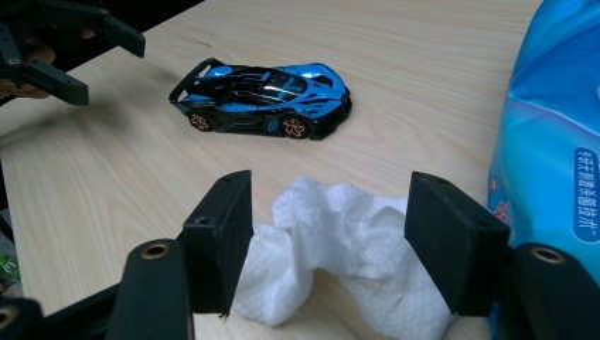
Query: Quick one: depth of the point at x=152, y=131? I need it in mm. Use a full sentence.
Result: From the viewpoint of this photo, the point at x=152, y=131 is 293 millimeters away.
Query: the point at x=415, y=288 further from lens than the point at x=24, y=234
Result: No.
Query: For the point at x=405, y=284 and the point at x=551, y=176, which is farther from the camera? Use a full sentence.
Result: Comparing how far the point at x=405, y=284 and the point at x=551, y=176 are from the camera, the farther is the point at x=405, y=284.
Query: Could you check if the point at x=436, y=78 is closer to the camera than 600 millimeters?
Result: Yes.
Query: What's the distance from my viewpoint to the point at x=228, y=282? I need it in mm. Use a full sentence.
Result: The estimated depth of the point at x=228, y=282 from the camera is 74 millimeters.
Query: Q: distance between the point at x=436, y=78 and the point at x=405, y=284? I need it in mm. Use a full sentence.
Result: The distance of the point at x=436, y=78 from the point at x=405, y=284 is about 173 millimeters.
